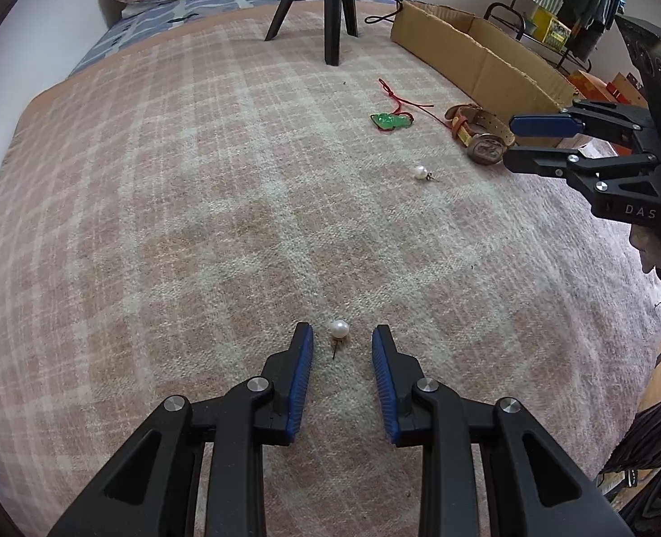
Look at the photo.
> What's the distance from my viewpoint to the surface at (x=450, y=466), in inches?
1.8 in
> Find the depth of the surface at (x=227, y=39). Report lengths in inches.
9.6 in
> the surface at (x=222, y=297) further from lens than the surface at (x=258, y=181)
no
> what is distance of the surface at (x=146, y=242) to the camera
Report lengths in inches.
5.2 in
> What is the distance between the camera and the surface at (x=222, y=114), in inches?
7.0 in
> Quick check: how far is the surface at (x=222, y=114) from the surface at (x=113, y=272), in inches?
5.4 in
